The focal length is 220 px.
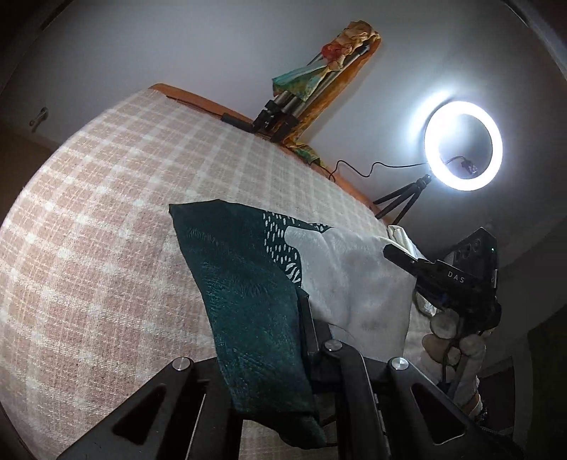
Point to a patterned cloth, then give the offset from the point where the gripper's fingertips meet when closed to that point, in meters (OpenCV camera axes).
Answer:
(312, 84), offset (0.049, -0.326, 0.187)

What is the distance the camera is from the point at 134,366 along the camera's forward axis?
106 millimetres

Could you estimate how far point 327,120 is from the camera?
1.426ft

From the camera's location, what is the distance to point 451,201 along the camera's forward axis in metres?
0.64

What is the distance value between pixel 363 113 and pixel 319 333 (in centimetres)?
50.0

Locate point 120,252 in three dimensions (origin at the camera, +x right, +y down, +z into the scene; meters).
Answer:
(-0.136, 0.007, 0.142)

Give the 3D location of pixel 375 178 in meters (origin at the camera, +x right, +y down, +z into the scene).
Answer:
(0.257, -0.186, 0.563)

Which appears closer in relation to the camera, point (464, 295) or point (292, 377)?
point (292, 377)

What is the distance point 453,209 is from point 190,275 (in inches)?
35.74

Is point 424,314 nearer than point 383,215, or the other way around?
point 424,314

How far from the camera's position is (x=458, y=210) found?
66.9 cm

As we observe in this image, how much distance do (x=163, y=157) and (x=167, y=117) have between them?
0.10 meters

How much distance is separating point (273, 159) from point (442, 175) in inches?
18.53

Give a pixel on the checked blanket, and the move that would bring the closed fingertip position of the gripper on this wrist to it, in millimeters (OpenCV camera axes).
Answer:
(106, 212), offset (-165, -64, 18)

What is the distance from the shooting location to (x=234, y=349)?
7.2 centimetres

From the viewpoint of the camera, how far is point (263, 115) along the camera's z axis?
386 mm

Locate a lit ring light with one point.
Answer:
(462,145)

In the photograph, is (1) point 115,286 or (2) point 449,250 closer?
(1) point 115,286

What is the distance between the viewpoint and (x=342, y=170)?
54.5 centimetres

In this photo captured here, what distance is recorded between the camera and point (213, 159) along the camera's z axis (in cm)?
28.2
